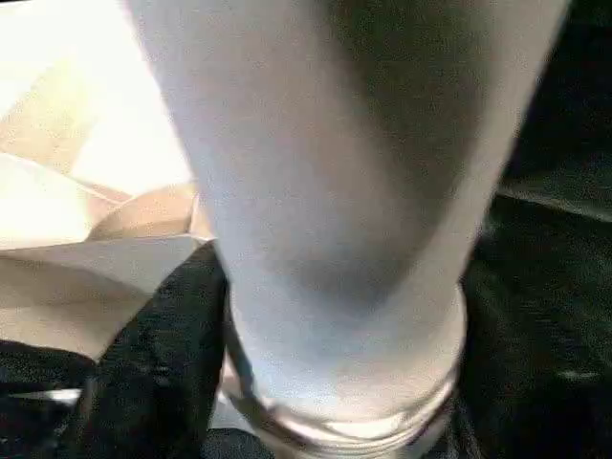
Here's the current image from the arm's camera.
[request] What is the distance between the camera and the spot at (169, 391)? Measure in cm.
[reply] 6.8 cm
